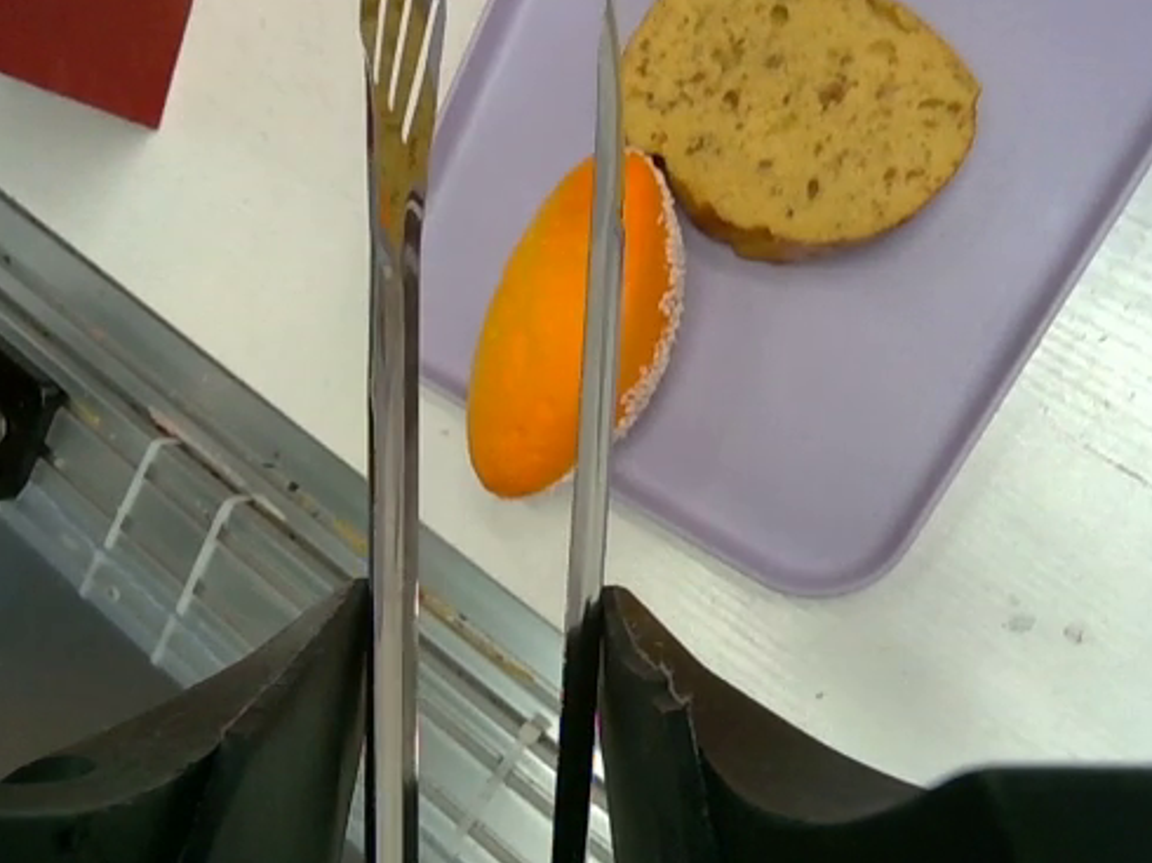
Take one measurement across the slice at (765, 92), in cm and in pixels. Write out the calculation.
Actual size ≈ 10.9 cm
Opposite edges: (644, 20), (934, 194)
Apparent size = sqrt((934 - 644)^2 + (194 - 20)^2) = 338 px
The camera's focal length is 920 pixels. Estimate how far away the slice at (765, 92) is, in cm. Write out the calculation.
Distance = focal length * actual size / apparent size = 920 * 10.9 / 338 = 29.7 cm
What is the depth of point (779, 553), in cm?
31.9
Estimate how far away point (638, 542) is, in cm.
34.1
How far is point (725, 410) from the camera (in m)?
0.32
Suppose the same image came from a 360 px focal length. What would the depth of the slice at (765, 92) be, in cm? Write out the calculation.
Distance = focal length * actual size / apparent size = 360 * 10.9 / 338 = 11.6 cm
